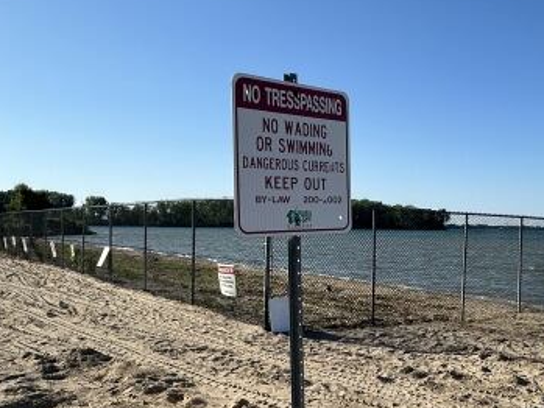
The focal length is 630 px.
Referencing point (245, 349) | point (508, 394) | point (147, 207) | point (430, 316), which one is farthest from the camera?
point (147, 207)

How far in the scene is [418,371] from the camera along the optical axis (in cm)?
783

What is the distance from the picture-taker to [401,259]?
16.4 meters

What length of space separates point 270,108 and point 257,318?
31.0 ft

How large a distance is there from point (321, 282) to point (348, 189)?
600 inches

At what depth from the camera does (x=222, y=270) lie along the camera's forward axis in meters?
12.2

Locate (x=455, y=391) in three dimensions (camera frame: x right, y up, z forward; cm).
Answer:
(212, -217, 690)

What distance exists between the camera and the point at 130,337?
9850 mm

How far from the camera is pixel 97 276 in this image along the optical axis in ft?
60.2

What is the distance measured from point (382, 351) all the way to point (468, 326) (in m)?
3.02

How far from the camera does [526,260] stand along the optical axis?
13551 millimetres

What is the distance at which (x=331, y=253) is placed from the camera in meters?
13.1

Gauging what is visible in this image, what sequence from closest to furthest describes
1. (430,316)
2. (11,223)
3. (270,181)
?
(270,181)
(430,316)
(11,223)

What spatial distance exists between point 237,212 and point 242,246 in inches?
1098

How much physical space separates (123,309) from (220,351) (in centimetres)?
428

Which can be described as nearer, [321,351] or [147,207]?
[321,351]

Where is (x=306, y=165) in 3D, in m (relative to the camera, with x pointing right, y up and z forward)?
(0.15, 0.15, 2.65)

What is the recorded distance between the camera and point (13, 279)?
58.0 ft

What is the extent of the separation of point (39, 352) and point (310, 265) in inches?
317

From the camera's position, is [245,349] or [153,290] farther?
[153,290]

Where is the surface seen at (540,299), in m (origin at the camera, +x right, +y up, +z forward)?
(6.42, -2.31, 14.25)

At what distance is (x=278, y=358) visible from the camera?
27.4ft
